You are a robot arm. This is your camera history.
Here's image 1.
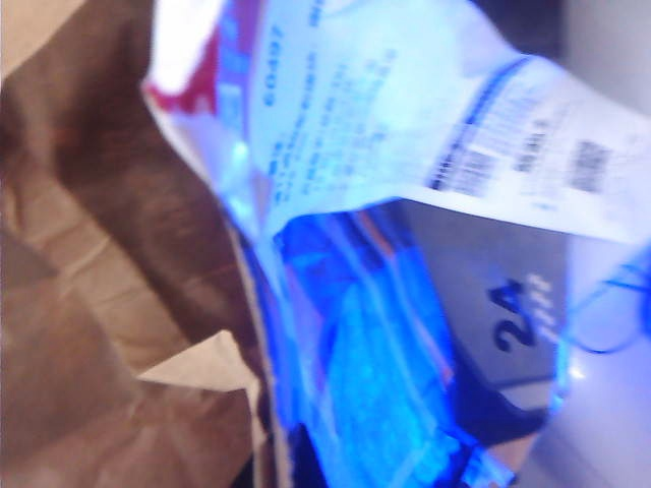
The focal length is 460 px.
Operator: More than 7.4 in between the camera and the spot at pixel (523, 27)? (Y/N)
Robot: Y
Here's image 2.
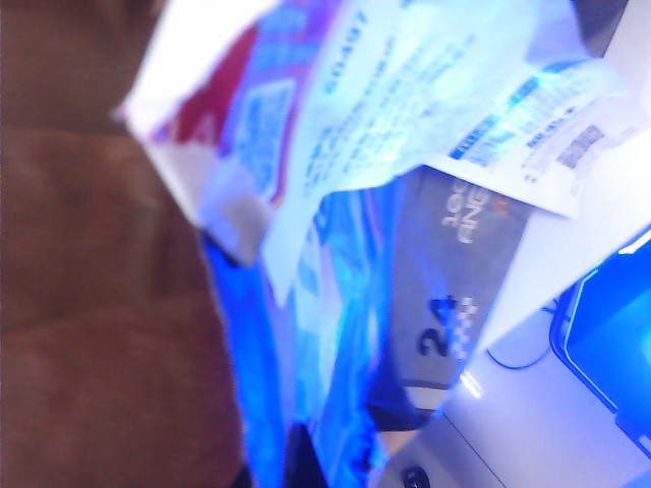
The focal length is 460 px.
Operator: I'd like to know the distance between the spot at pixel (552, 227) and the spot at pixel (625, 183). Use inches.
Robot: 2.0 in
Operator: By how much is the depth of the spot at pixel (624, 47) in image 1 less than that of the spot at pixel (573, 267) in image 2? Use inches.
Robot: 1.8 in
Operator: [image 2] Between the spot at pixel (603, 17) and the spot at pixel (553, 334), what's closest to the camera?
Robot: the spot at pixel (603, 17)
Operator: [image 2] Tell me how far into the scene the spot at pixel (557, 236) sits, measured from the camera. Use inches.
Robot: 12.3 in
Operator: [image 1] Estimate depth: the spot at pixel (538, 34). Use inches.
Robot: 11.2 in
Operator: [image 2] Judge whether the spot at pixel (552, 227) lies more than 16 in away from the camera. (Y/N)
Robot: N
